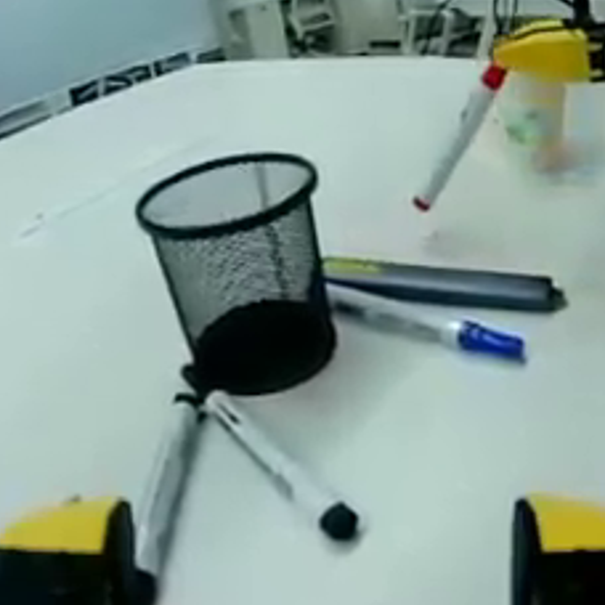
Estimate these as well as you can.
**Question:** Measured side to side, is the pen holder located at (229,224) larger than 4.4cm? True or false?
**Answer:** true

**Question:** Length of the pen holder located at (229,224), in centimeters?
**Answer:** about 12.8cm

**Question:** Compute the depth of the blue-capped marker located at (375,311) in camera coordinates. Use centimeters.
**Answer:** about 30.7cm

